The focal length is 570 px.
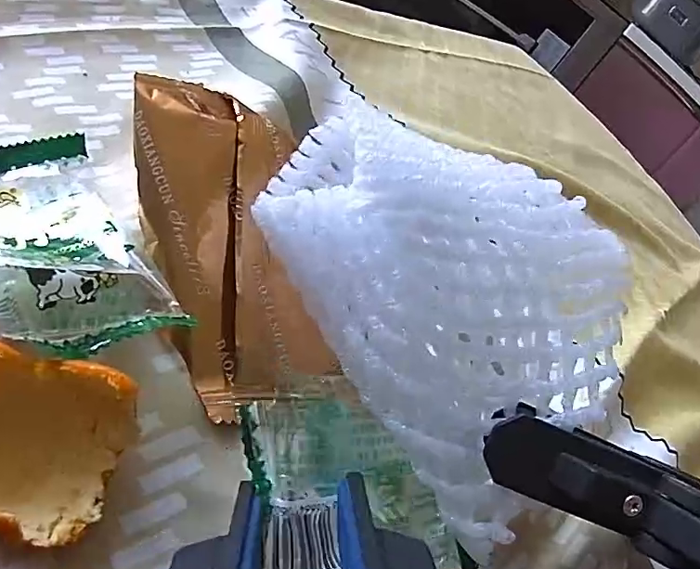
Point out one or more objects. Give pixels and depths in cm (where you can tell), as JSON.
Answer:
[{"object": "white foam fruit net", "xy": [440, 272]}, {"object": "clear green-edged candy wrapper", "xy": [41, 272]}, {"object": "clear barcode wrapper", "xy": [319, 485]}, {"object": "brown snack packet", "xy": [208, 253], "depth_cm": 14.4}]

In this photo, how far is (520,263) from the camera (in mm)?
139

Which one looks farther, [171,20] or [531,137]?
[531,137]

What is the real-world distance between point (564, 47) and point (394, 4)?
478mm

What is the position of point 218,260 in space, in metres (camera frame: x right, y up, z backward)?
(-0.033, 0.006, -0.144)

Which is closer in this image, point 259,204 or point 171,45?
point 259,204

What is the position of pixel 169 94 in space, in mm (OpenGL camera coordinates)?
(-48, 53, -144)

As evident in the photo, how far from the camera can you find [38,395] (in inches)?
3.95

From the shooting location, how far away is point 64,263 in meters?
0.12

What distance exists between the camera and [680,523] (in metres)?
0.10

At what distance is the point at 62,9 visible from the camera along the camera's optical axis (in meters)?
0.21

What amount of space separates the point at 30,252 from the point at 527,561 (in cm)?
16.3

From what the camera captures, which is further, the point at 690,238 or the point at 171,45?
the point at 690,238

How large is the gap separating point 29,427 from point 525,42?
1587 millimetres

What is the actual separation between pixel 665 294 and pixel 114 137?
332mm

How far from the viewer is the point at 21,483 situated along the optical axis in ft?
0.30

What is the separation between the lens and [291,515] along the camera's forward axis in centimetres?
12.1

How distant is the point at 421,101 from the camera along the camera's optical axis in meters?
0.32
